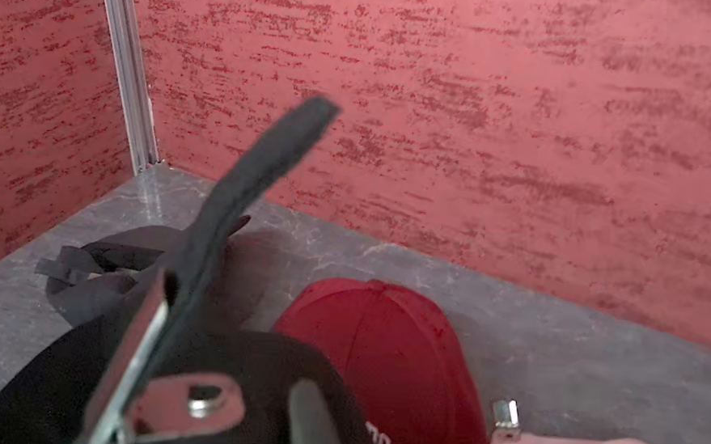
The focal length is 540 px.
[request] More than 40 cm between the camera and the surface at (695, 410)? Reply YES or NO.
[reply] YES
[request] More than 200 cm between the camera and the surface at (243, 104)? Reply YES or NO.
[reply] NO
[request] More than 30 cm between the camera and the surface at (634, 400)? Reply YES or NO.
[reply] YES
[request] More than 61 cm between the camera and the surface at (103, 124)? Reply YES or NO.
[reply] YES
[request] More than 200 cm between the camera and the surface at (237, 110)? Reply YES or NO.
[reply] NO
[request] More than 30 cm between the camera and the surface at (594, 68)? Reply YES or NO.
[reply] YES
